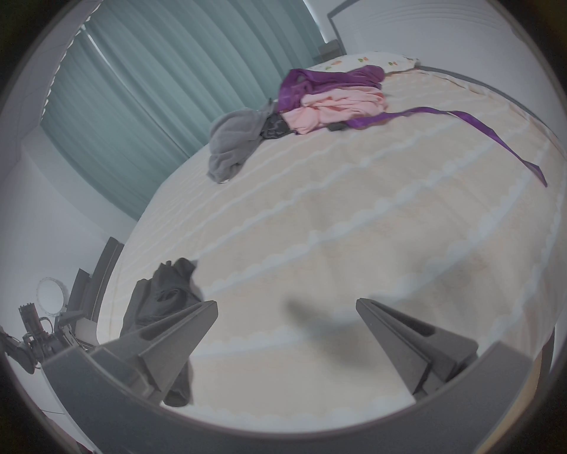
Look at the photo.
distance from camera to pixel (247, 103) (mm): 1126
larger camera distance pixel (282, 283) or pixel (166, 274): pixel (166, 274)
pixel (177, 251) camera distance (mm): 288
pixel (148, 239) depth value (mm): 462
